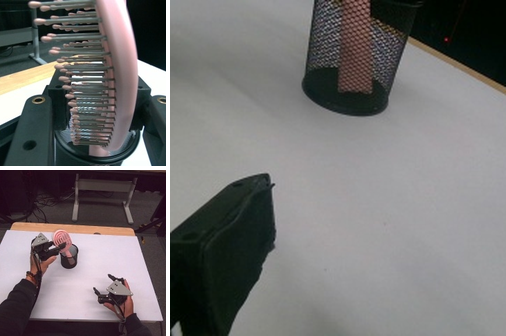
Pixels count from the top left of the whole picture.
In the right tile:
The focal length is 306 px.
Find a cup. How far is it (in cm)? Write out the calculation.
Pixel: (356, 56)
Endpoints: (309, 47), (400, 59)
Apparent span = √((400 − 309)² + (59 − 47)²) = 92 px
Real span ≈ 7.6 cm
Depth = focal length × real span / apparent span = 306 × 7.6 / 92 = 25.3 cm
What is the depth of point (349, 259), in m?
0.16
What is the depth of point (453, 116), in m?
0.32
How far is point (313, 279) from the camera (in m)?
0.14
